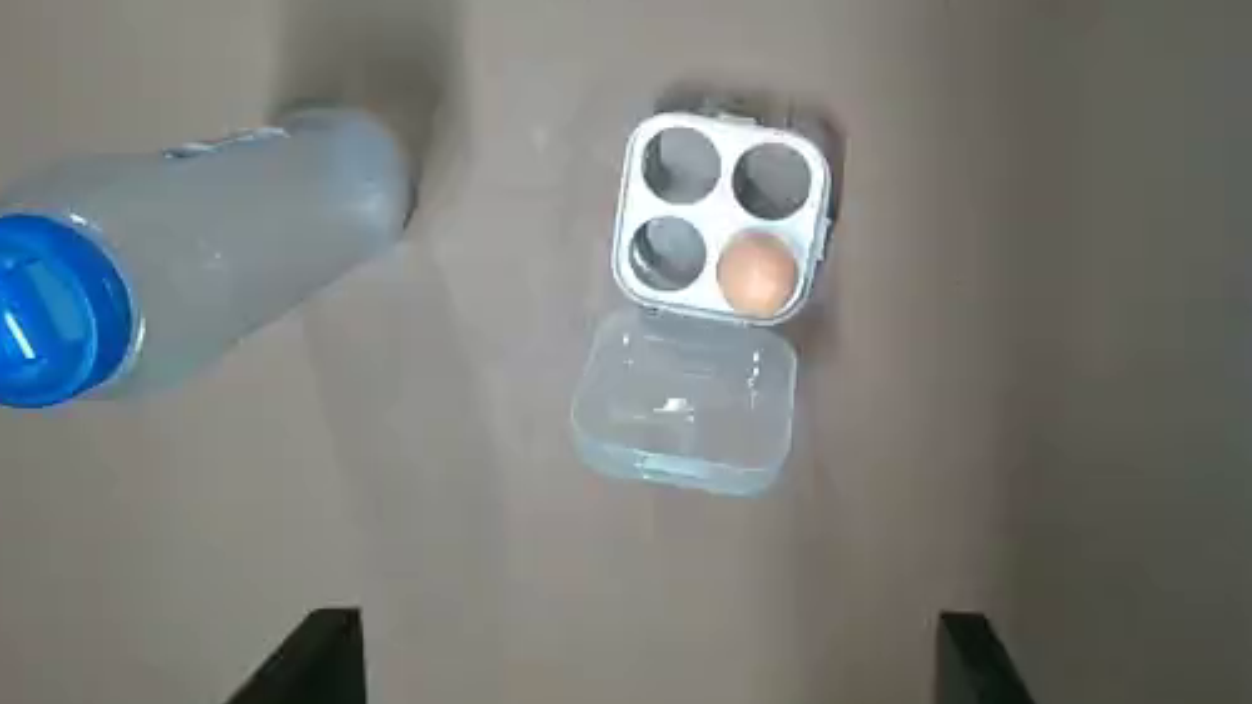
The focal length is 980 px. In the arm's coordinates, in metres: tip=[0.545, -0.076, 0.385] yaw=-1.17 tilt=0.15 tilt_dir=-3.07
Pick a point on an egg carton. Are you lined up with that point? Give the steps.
Egg carton: at (724, 211)
Going straight down, the gripper lands at: (737, 225)
Error right in the image ≈ -0.006 m
Error up in the image ≈ 0.007 m
Image right, in the arm's axes = (cos(yaw), sin(yaw)) = (cos(-1.17), sin(-1.17)) = (0.390, -0.921)
Image up, in the arm's axes = (-sin(yaw), cos(yaw)) = (0.921, 0.390)
Move = error right · image right + error up · image up = -0.006 · (0.390, -0.921) + 0.007 · (0.921, 0.390) = (0.004, 0.008) m
Goal = tip + move = (0.545, -0.076) + (0.004, 0.008) = (0.549, -0.068) m
Length of the move = √(0.004² + 0.008²) = 0.009 m
Lined up (within 0.02 m)? 0.009 < 0.02, so yes
